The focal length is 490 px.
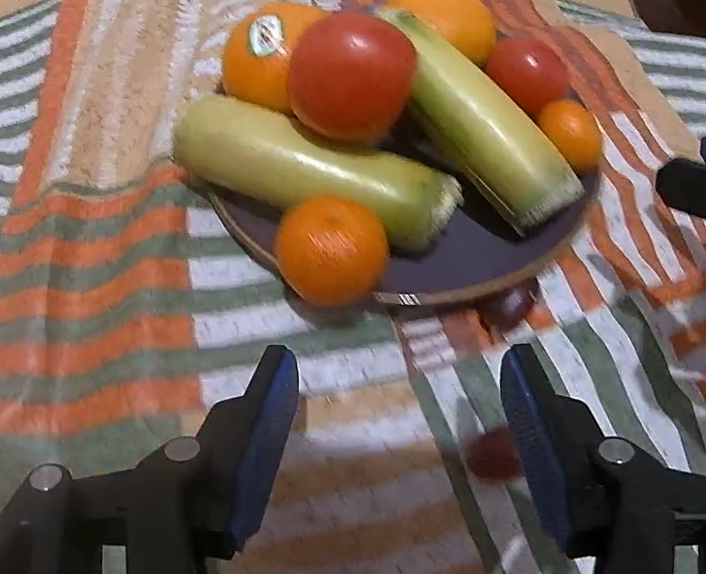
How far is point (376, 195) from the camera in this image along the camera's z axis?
0.568 ft

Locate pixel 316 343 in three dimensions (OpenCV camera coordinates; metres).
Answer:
(-0.014, 0.021, 0.180)

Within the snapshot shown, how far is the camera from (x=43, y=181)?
0.204m

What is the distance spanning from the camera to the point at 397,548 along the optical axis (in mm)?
143

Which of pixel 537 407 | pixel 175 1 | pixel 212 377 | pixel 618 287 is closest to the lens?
pixel 537 407

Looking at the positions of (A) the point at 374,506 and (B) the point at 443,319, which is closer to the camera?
(A) the point at 374,506

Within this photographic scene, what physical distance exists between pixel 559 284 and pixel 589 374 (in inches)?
1.66

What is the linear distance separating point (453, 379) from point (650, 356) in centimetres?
8.4

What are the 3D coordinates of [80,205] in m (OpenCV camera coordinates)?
(-0.130, -0.034, 0.202)

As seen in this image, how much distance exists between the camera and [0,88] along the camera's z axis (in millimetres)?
234

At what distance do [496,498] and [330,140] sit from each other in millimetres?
142

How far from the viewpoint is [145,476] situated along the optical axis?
0.075 m

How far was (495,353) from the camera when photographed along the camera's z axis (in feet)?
0.600

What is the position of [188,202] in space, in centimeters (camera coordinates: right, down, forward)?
(-7.1, -3.5, 19.8)

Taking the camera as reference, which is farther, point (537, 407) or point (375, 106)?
point (375, 106)

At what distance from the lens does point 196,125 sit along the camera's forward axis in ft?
0.570

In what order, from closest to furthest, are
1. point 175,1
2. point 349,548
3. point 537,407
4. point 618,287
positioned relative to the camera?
1. point 537,407
2. point 349,548
3. point 618,287
4. point 175,1

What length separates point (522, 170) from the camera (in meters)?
0.173

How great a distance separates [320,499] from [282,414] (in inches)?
2.45

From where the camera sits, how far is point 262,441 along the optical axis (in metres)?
0.091

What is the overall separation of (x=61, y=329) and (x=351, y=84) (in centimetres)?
15.1

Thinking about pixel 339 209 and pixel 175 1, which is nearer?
pixel 339 209

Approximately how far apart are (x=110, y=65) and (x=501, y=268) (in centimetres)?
23.6
